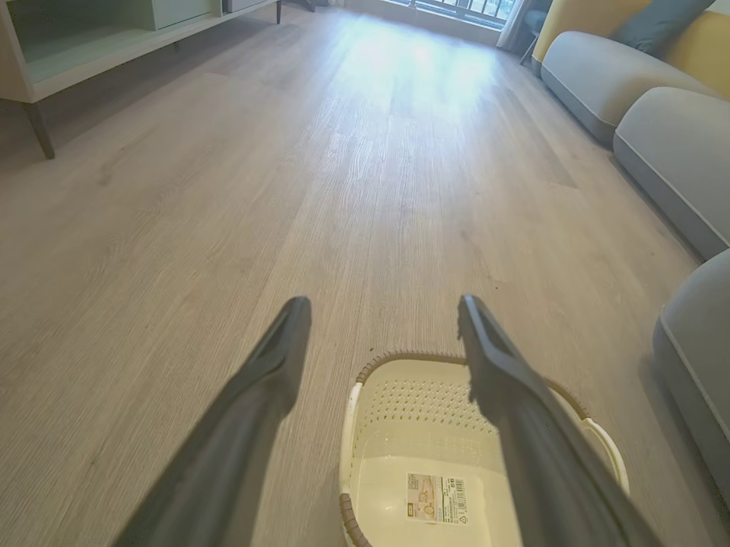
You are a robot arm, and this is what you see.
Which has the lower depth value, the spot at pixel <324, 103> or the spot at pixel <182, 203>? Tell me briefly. The spot at pixel <182, 203> is in front.
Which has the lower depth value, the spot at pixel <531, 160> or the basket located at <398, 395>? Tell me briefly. The basket located at <398, 395> is in front.
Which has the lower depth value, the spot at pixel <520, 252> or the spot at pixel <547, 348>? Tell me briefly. The spot at pixel <547, 348> is in front.
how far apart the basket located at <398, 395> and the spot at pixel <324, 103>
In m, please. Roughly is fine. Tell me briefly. Close to 1.32 metres.
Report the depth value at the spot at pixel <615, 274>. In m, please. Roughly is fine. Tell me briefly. It's about 0.95 metres away.
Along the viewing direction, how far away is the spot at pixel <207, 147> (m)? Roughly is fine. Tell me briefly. Around 1.09 metres.
